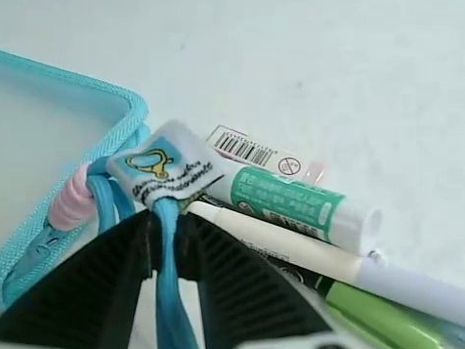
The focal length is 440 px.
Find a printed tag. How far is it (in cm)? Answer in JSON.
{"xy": [174, 165], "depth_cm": 14.7}
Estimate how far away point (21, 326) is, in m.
0.088
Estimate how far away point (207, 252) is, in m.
0.116
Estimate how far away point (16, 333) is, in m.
0.086
